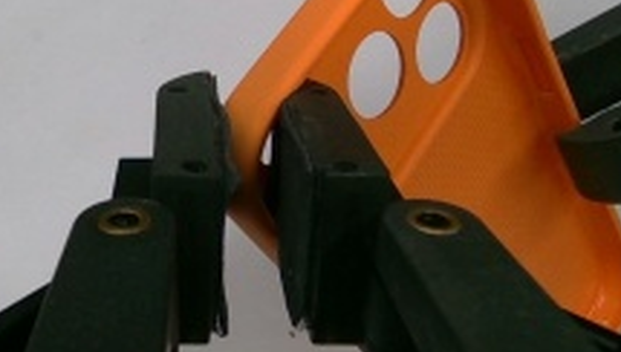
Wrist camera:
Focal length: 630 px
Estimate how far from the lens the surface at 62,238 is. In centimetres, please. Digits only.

25.1

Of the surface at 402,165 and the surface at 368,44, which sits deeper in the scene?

surface at 368,44

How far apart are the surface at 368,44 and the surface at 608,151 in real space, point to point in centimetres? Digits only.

19.0

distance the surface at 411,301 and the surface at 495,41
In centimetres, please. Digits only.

7.7

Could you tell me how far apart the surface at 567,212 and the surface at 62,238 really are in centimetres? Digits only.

18.5

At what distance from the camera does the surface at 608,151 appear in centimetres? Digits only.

14.6

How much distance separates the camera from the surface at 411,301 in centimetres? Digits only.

6.9

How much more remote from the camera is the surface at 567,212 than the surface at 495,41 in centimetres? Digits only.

5.0

